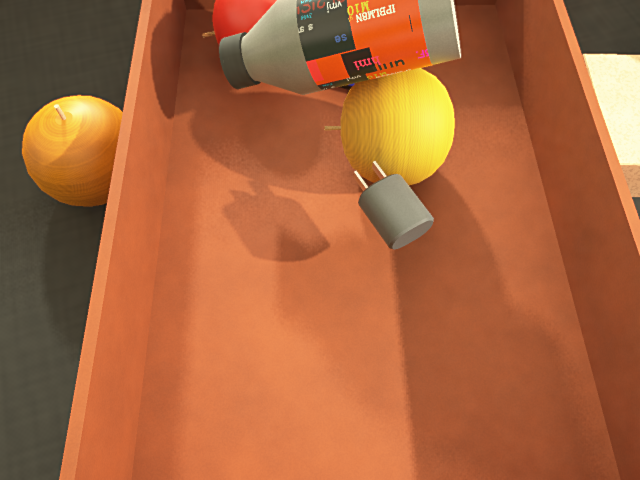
The picture puts the bottle located at column 340, row 43 at a depth of 0.28 m.
The surface at column 125, row 438 lies at roughly 0.27 m from the camera.
The camera is separated from the plug located at column 393, row 209 by 0.29 m.
As the crow flies, the plug located at column 393, row 209 to the bottle located at column 340, row 43 is 0.09 m.
